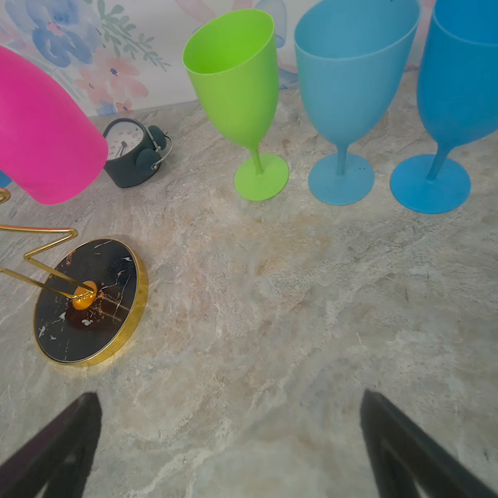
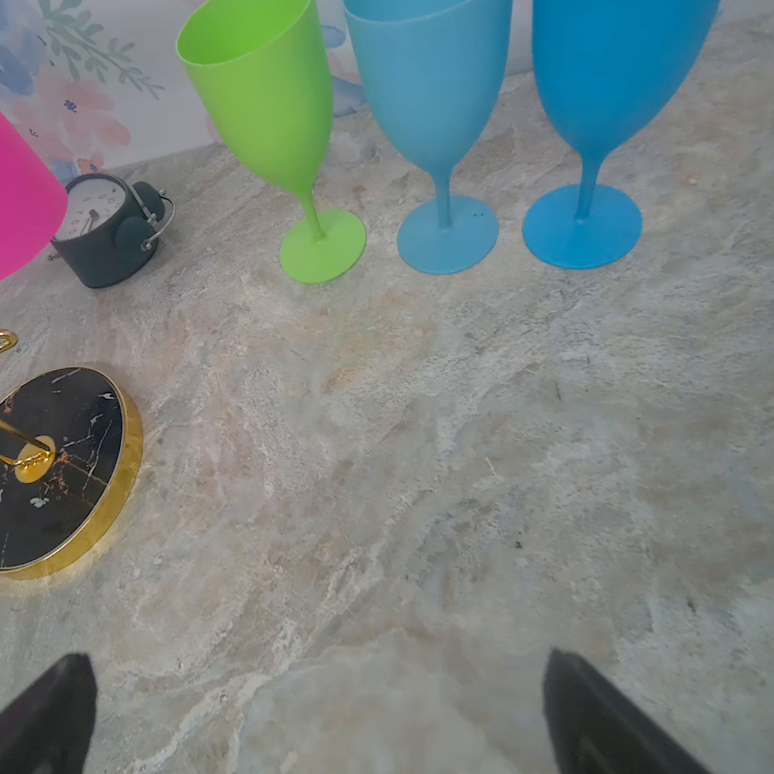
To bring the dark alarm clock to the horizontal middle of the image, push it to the right.
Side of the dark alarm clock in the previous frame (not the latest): left.
